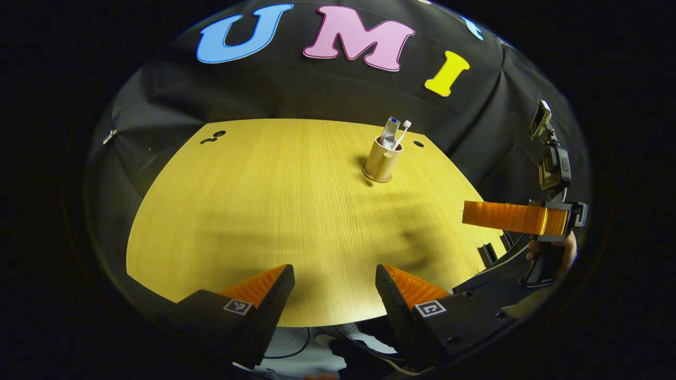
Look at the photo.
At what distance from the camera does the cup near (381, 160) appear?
15.2 inches.

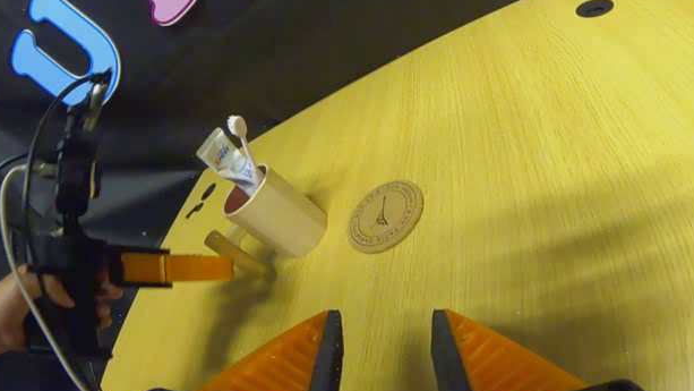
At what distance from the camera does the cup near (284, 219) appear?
14.5 inches.

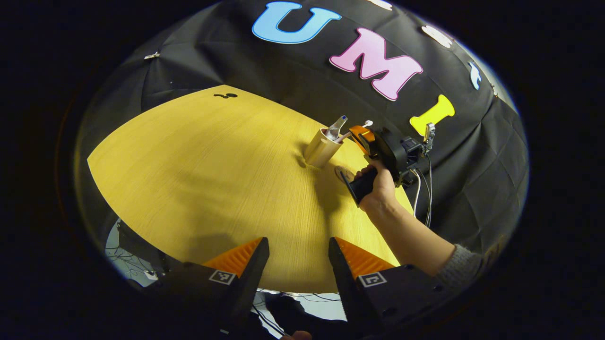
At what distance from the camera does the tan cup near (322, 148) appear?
15.1 inches.

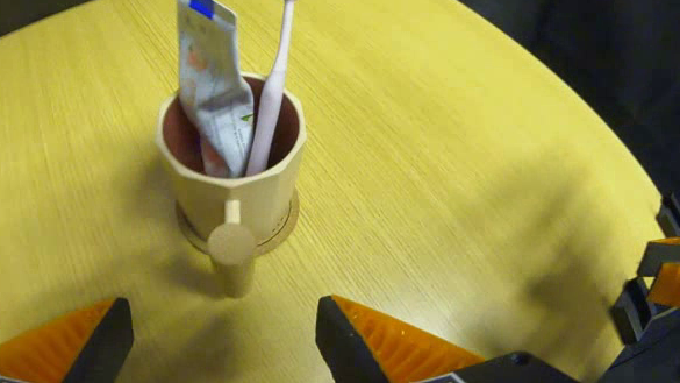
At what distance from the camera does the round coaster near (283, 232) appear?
10.3 inches.

